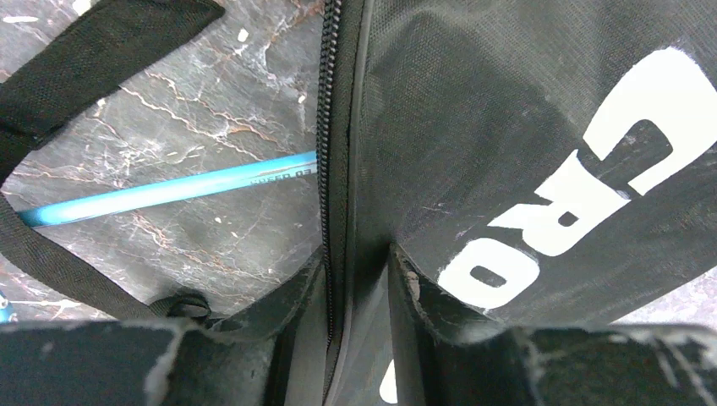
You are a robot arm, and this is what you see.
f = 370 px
### Estimate depth: the spot at pixel [478, 303].
20.7 centimetres

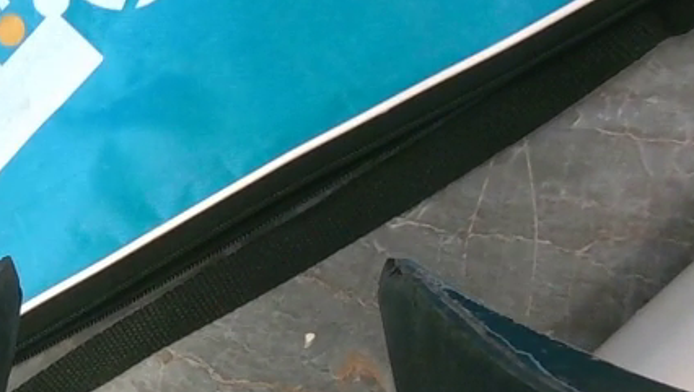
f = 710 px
### Estimate depth: the spot at pixel [623, 204].
26.2 centimetres

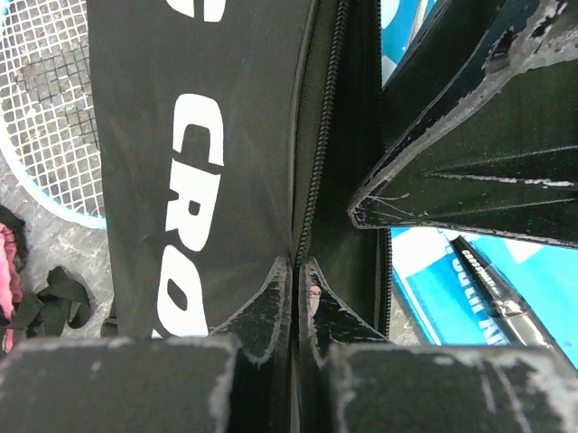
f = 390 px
### Estimate depth: the spot at pixel [7, 299].
27.5 centimetres

